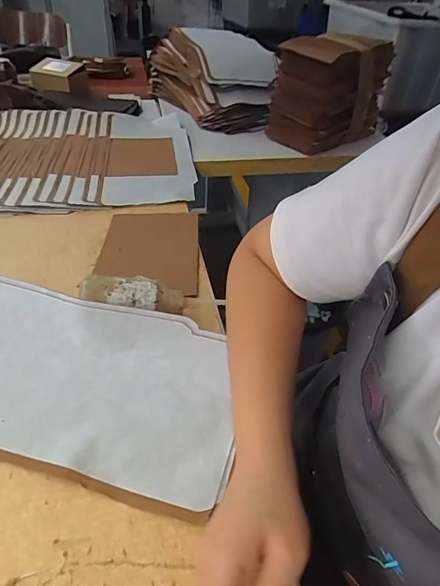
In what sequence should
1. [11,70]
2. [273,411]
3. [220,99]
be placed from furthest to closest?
[11,70] > [220,99] > [273,411]

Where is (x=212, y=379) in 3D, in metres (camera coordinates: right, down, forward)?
(-0.007, 0.086, 0.404)

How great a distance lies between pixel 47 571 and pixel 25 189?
1.986 feet

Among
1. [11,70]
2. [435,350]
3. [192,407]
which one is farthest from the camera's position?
[11,70]

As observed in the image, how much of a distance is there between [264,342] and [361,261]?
4.11 inches

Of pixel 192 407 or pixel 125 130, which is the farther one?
pixel 125 130

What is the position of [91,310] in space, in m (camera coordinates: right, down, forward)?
(-0.136, 0.018, 0.432)

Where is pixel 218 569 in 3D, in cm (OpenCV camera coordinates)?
(-0.1, 15.3, 22.6)

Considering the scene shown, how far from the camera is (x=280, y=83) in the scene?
0.839m

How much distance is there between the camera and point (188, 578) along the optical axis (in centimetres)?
29.3

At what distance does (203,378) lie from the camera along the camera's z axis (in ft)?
1.339

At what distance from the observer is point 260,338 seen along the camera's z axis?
0.335 metres

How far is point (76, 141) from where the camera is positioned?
87.7 centimetres

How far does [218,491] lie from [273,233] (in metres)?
0.217

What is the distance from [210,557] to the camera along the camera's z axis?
23.6cm

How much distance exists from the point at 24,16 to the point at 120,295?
2.086 m

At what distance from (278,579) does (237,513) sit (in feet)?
0.128

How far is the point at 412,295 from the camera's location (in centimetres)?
24.4

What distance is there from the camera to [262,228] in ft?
1.262

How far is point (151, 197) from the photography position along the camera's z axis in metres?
0.704

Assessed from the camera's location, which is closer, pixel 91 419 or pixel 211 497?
pixel 211 497

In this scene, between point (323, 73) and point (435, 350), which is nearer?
point (435, 350)

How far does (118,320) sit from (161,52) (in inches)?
36.35
